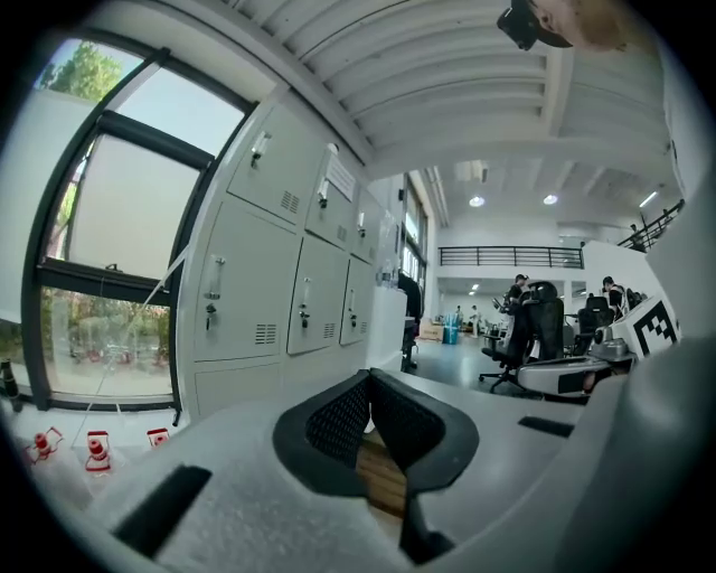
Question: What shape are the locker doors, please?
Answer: Rectangular

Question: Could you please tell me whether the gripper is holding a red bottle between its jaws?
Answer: No, it isn't.

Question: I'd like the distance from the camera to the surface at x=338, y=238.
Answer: 75.5 cm.

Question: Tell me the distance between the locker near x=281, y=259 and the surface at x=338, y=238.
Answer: 31.0 cm.

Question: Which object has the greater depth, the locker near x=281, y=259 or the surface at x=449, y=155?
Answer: The surface at x=449, y=155.

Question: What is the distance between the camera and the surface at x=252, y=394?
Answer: 42.1 cm.

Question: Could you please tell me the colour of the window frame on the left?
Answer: Black

